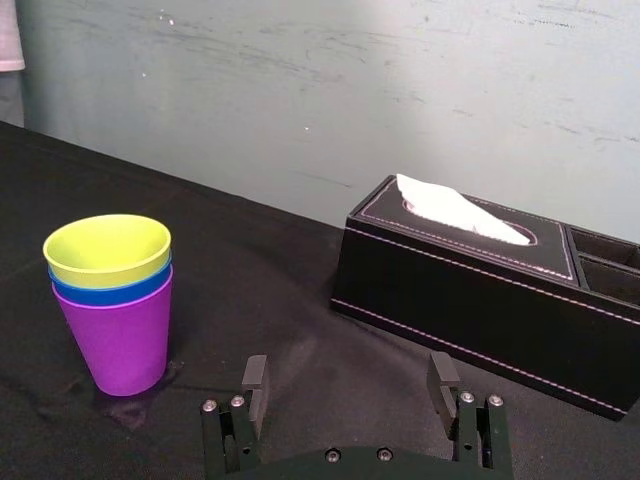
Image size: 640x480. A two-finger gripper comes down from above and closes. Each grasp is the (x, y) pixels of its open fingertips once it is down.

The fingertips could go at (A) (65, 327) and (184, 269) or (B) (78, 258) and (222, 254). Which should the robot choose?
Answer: A

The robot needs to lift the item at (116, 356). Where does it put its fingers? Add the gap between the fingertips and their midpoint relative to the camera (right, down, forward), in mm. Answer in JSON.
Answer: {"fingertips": [[31, 296], [189, 270]], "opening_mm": 84, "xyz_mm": [-122, 21, 231]}

